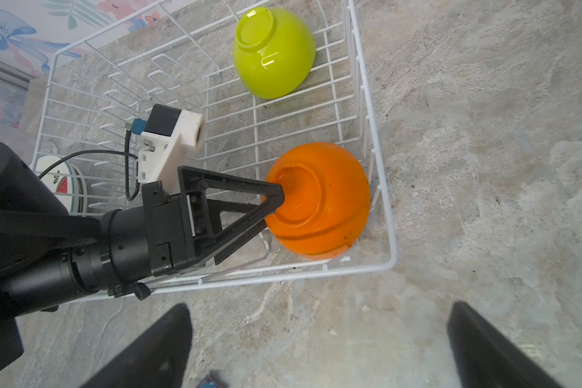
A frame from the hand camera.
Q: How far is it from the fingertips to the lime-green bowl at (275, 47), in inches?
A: 11.3 inches
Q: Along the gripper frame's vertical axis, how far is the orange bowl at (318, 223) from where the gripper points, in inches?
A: 2.2 inches down
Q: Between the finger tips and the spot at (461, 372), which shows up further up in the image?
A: the finger tips
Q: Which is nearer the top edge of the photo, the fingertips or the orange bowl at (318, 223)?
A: the orange bowl at (318, 223)
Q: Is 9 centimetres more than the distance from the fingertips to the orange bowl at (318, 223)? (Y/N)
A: N
